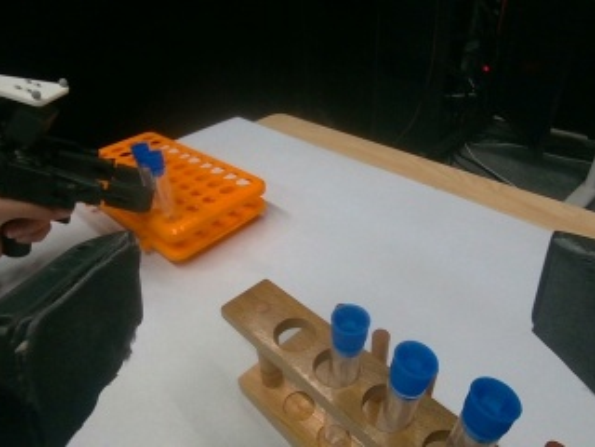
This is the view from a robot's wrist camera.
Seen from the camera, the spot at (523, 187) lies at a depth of 164.3 cm.
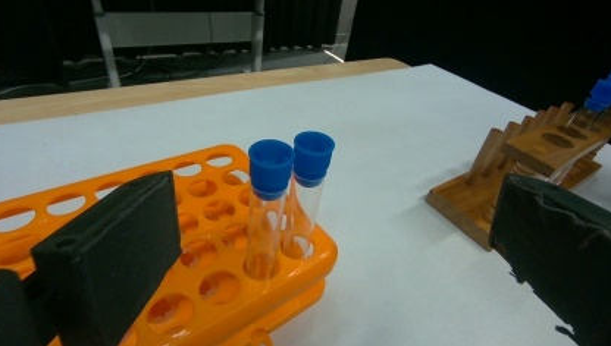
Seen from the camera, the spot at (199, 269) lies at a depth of 15.1 cm.
